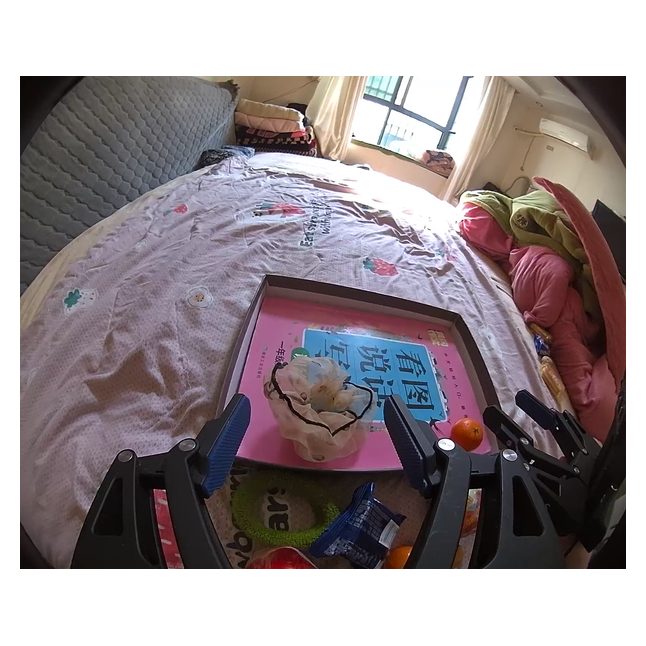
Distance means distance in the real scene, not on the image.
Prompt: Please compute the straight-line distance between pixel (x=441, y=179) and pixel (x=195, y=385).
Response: 320.2 centimeters

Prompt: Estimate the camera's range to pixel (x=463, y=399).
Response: 24.8 centimeters

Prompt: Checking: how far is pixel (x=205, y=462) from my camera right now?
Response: 6.4 centimeters

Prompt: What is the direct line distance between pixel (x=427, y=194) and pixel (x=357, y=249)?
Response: 120.6 centimeters

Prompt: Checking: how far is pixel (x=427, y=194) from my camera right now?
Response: 117.4 centimeters

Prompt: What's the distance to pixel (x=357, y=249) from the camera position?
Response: 43.6 centimeters

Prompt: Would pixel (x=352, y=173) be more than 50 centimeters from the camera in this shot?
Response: yes

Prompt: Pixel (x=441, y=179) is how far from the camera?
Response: 211.9 centimeters

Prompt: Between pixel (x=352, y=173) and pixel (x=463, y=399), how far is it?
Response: 126.3 centimeters

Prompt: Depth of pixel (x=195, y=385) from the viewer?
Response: 20.4 centimeters

